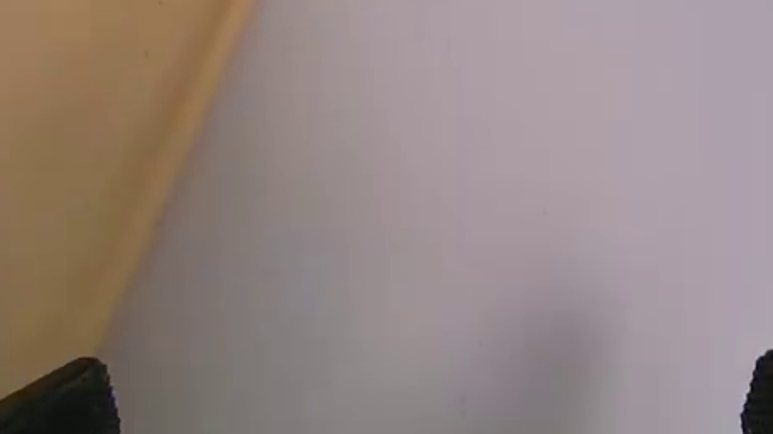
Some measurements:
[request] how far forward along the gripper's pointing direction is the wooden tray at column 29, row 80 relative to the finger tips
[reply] 3.8 cm.
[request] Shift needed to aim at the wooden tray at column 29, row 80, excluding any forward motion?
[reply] Left by 7.0 cm and up by 3.4 cm.
